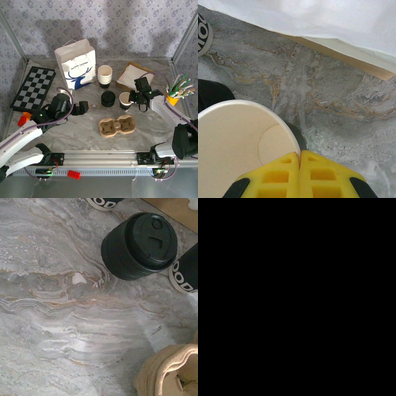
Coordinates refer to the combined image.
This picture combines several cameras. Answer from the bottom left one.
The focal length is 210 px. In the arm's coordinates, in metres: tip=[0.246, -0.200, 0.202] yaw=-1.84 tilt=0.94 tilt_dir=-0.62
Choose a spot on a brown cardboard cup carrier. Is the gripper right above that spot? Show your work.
Brown cardboard cup carrier: pixel (181, 374)
Going straight down, the gripper lands at: (35, 360)
Offset right in the image: about 0.189 m
Offset up in the image: about -0.016 m
Image right, in the arm's axes = (cos(yaw), sin(yaw)) = (cos(-1.84), sin(-1.84)) = (-0.266, -0.964)
Image up, in the arm's axes = (-sin(yaw), cos(yaw)) = (0.964, -0.266)
Move = offset right * image right + offset up * image up = 0.189 * (-0.266, -0.964) + (-0.016) * (0.964, -0.266) = (-0.066, -0.178) m
Goal = tip + move = (0.246, -0.200) + (-0.066, -0.178) = (0.180, -0.378) m
Length of the move = sqrt((-0.066)^2 + (-0.178)^2) = 0.190 m
Lined up (within 0.02 m)? 0.190 >= 0.02, so no
